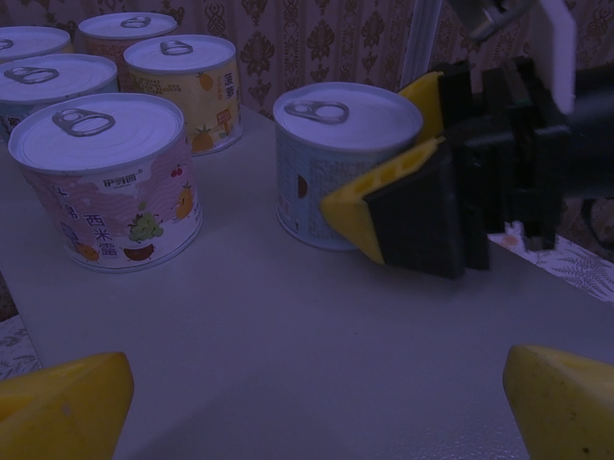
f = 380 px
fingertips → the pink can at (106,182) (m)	0.118
